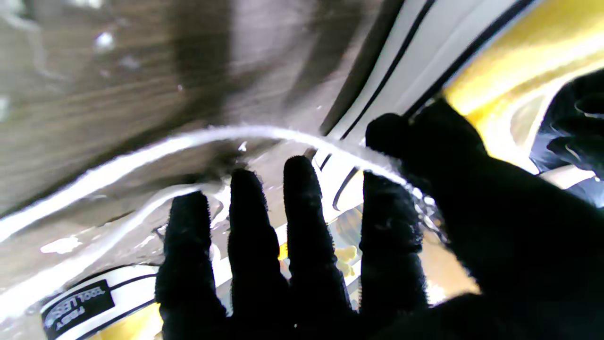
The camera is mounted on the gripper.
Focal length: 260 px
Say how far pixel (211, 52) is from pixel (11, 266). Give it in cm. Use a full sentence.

Measured point to point, pixel (211, 52) and pixel (11, 266) are 12 cm apart.

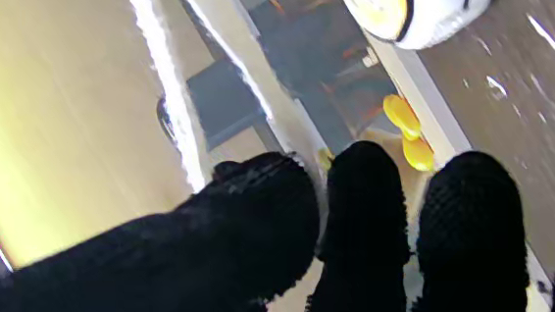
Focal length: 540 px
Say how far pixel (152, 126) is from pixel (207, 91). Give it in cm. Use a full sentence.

Measured point to point, pixel (152, 126) and pixel (207, 91) are 8 cm apart.

